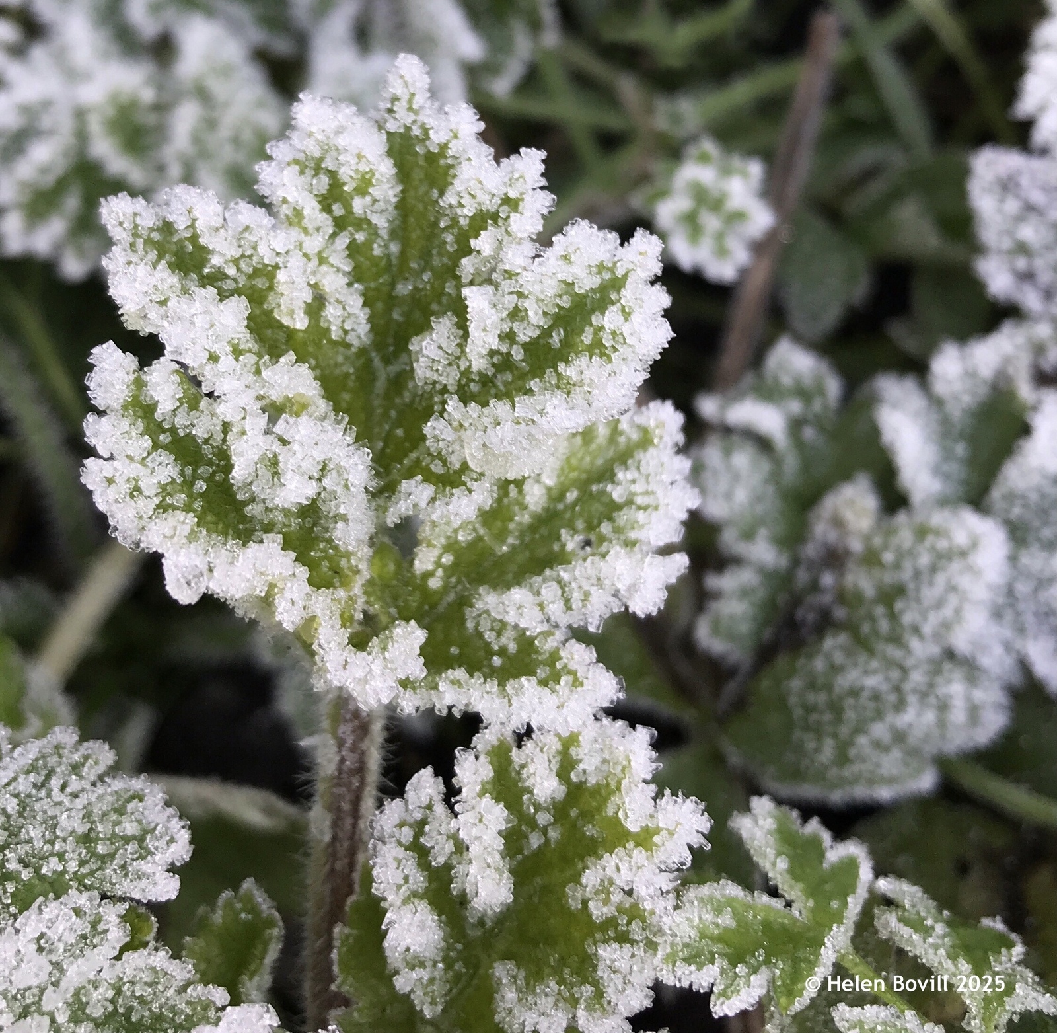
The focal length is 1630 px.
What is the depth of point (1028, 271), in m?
0.142
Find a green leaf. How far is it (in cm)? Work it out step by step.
Pixel: (882, 655)
Opposite edges: (803, 795), (968, 509)
Size in the image = sqrt((968 - 803)**2 + (795 - 509)**2) = 330 px
Real size ~ 2.7 cm
Depth = focal length * real size / size in the image = 1630 * 2.7 / 330 = 13.3 cm
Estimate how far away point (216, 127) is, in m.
0.152
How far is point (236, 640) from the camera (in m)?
0.152
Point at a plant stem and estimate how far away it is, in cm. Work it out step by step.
Pixel: (781, 199)
Opposite edges: (724, 389), (832, 15)
Size in the image = sqrt((832 - 724)**2 + (389 - 15)**2) = 389 px
Real size ~ 3.7 cm
Depth = focal length * real size / size in the image = 1630 * 3.7 / 389 = 15.5 cm
